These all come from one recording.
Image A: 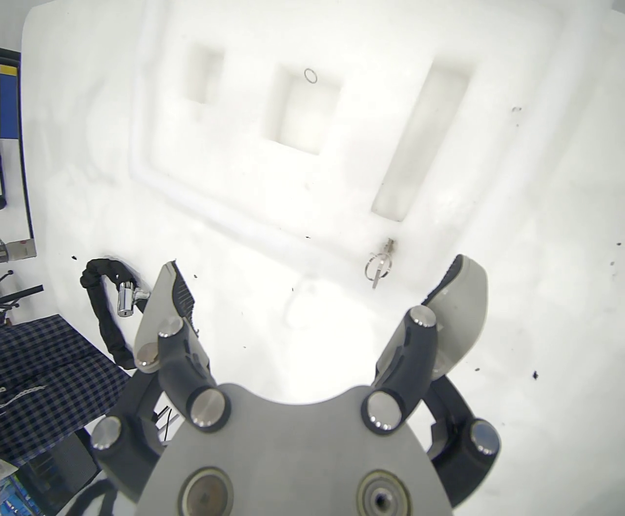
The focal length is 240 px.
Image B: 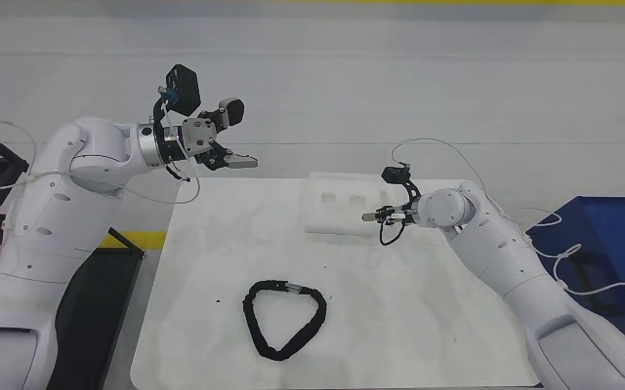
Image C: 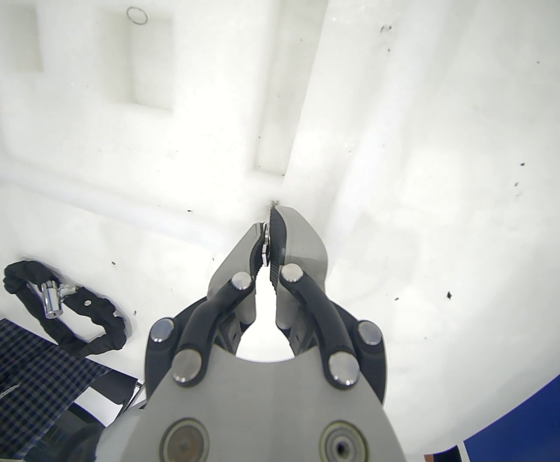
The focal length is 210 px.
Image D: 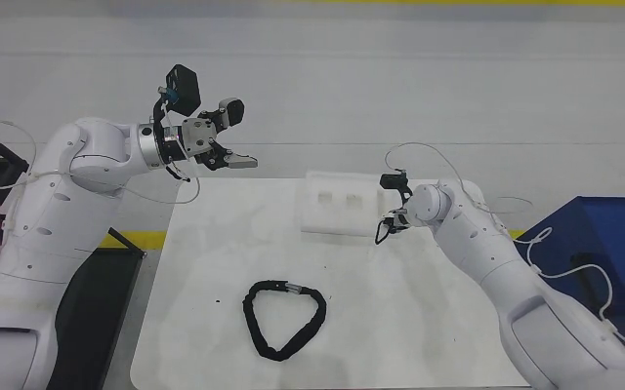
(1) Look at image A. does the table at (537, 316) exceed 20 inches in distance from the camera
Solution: No
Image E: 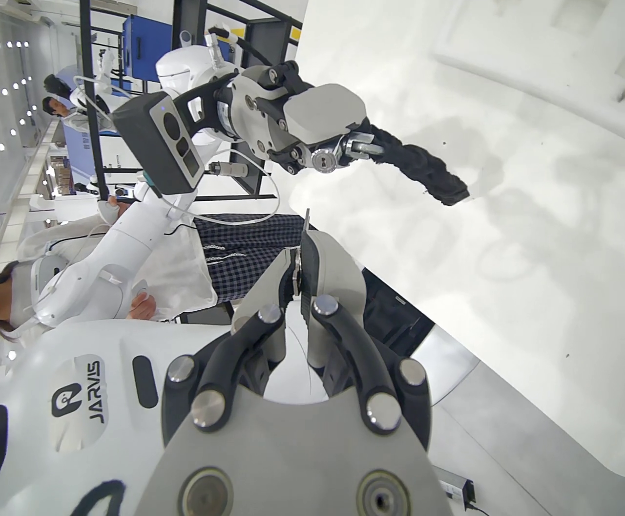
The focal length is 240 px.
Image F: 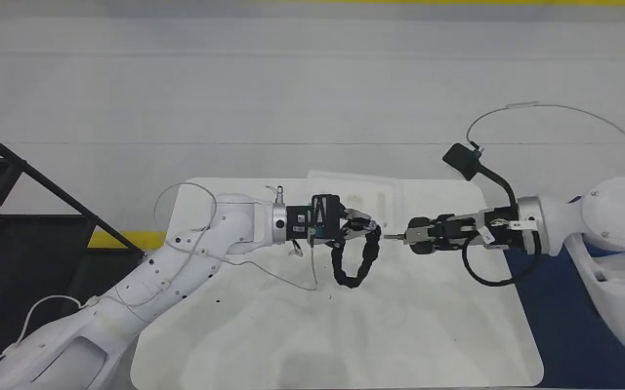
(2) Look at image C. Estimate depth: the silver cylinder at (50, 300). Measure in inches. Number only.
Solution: 9.7
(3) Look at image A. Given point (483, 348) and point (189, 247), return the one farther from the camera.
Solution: point (189, 247)
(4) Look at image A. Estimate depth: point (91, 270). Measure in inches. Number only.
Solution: 13.5
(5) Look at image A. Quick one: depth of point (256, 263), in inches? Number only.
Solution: 9.9
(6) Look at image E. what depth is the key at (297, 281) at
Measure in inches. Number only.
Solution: 4.7
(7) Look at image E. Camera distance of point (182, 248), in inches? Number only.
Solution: 30.4
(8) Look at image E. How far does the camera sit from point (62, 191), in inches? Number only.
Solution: 163.3
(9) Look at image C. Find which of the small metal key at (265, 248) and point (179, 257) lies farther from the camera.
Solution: point (179, 257)
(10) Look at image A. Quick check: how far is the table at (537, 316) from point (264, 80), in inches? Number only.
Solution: 10.7
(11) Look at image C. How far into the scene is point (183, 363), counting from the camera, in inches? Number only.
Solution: 2.3
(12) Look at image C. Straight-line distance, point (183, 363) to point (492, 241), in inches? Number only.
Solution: 8.6
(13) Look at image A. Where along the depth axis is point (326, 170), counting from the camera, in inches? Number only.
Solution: 6.6
